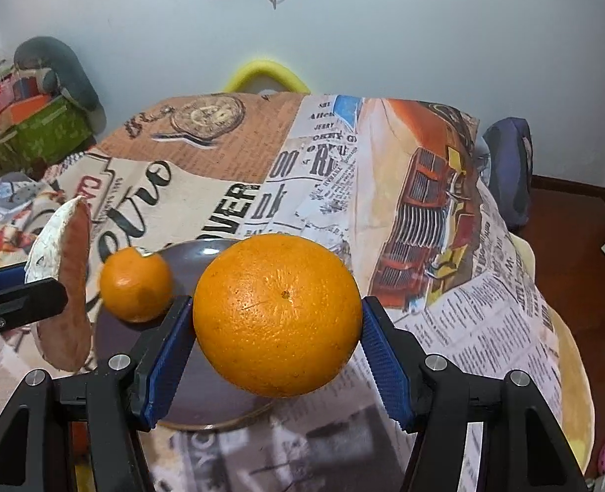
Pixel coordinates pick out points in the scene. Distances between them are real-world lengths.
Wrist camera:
point-to-point distance the point at (426, 148)–the point at (110, 153) = 0.501 m.
sensor-to-point at (141, 211) distance = 0.349 m.
shallower of the point at (443, 339) and the point at (426, 148) = The point at (443, 339).
depth to the point at (123, 149) = 0.433 m.
